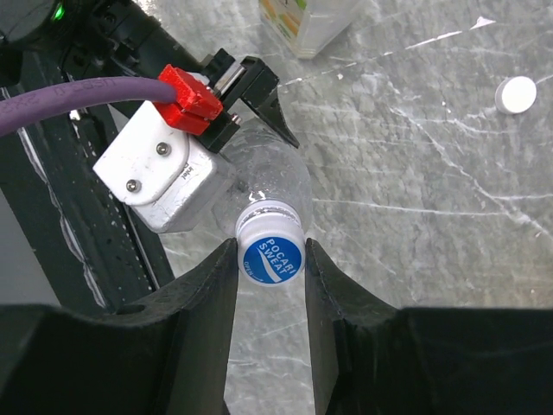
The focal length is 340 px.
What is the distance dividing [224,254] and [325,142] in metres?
0.289

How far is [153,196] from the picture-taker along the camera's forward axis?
0.138 m

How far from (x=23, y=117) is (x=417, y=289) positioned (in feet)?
1.447

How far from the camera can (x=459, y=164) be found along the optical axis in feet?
1.300

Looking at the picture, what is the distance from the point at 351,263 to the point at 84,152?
339mm

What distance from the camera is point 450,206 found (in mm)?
407

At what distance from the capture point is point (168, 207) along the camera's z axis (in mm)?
139

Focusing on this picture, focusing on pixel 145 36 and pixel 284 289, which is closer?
pixel 145 36

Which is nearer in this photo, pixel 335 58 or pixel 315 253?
pixel 315 253

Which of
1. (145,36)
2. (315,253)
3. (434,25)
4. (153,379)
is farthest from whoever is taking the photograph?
(434,25)

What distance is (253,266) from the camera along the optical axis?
0.141 metres

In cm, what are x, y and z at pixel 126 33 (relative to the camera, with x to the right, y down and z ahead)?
(-8.1, -8.9, 17.4)

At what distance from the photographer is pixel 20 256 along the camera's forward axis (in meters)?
0.407

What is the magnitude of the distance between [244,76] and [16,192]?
360mm

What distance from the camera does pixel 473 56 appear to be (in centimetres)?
37.0

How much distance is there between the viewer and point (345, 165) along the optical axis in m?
0.394

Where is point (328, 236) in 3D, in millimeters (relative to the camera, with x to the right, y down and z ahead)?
(55, 37, 412)

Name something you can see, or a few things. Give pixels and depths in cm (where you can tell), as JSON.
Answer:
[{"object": "white cap", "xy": [518, 92], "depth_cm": 37.0}, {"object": "blue cap", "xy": [273, 259], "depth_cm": 13.9}, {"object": "clear bottle", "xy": [270, 177]}]
